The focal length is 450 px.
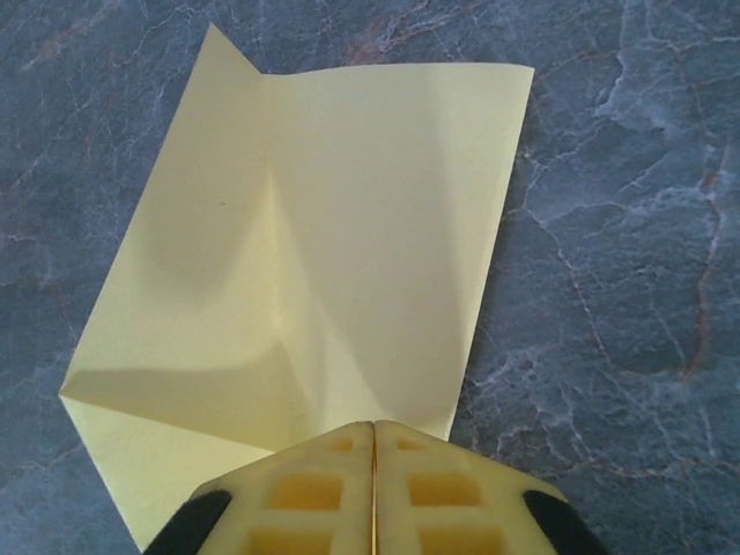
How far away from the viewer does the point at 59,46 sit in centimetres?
19.4

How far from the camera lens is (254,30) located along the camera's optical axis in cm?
13.8

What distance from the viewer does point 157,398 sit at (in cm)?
10.3

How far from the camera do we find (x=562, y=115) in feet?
0.306

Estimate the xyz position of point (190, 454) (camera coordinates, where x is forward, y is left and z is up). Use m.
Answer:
(0.104, 0.043, -0.042)

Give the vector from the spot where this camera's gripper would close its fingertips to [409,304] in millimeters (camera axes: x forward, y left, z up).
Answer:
(11, -8, 28)

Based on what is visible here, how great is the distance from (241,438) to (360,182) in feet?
0.227

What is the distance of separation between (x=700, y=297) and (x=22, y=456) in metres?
0.239

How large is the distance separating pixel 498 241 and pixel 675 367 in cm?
4.0

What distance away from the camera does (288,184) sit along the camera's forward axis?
121 millimetres

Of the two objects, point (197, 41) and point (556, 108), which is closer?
point (556, 108)

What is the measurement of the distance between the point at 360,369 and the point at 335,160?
0.172ft

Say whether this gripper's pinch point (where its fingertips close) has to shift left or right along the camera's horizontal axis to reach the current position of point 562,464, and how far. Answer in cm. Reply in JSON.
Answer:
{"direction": "right", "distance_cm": 3.7}

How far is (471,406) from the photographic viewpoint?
0.322 ft

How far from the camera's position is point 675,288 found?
0.268 feet

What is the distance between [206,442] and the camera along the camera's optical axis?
4.17 inches

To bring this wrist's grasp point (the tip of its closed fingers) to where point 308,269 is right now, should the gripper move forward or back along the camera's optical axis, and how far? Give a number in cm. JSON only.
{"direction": "forward", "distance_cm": 2.3}

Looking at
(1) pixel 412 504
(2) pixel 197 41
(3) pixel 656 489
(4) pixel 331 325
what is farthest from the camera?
(2) pixel 197 41

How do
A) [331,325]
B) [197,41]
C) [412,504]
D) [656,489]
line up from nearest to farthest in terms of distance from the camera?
1. [412,504]
2. [656,489]
3. [331,325]
4. [197,41]

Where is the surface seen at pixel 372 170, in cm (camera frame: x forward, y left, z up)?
(11.0, 0.0, 2.5)

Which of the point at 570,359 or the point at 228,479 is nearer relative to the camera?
the point at 228,479

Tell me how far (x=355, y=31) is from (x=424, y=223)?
0.058 metres

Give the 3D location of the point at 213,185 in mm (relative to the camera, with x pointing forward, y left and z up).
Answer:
(119, 42, 23)

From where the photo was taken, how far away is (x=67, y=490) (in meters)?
0.168

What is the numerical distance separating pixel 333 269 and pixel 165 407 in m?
0.050

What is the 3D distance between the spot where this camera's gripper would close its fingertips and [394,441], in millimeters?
15

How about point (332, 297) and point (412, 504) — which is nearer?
point (412, 504)
